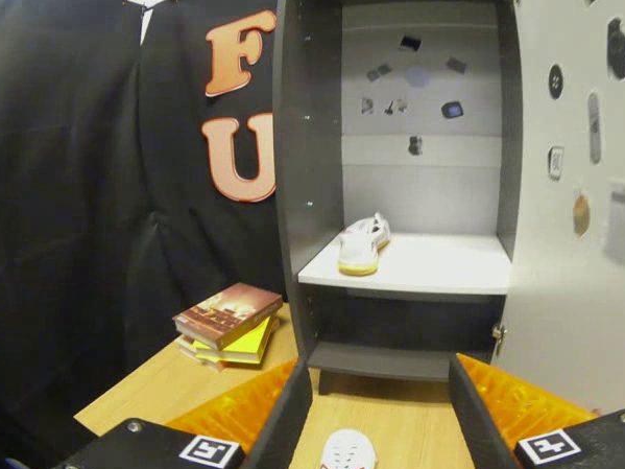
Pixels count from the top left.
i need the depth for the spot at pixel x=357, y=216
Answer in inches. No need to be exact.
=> About 29 in.
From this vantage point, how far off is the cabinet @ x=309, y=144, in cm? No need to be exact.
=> About 51 cm.
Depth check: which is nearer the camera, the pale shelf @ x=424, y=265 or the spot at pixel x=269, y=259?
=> The pale shelf @ x=424, y=265.
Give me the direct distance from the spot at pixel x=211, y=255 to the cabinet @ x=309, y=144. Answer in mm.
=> About 600 mm.
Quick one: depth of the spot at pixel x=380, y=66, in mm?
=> About 598 mm.
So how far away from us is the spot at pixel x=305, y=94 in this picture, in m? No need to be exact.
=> About 0.47 m.
